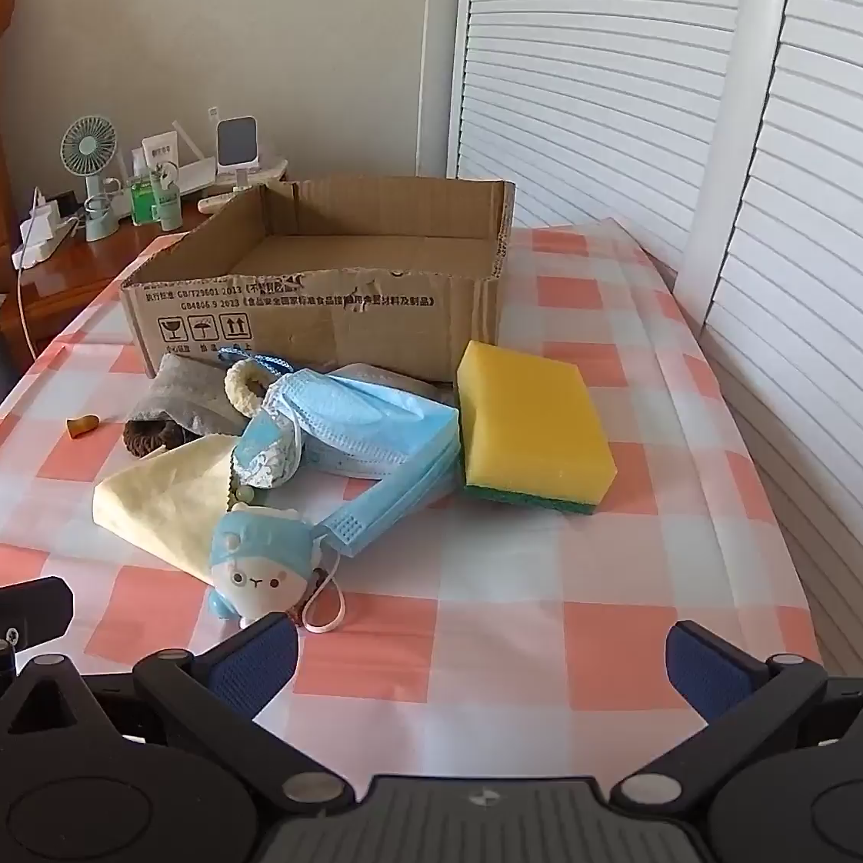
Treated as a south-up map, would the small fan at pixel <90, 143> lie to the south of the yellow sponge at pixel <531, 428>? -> yes
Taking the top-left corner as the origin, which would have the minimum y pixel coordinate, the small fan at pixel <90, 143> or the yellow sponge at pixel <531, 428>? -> the small fan
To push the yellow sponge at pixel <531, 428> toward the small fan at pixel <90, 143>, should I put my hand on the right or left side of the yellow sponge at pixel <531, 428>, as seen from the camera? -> right
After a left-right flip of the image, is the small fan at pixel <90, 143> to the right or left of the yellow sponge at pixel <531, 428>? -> right
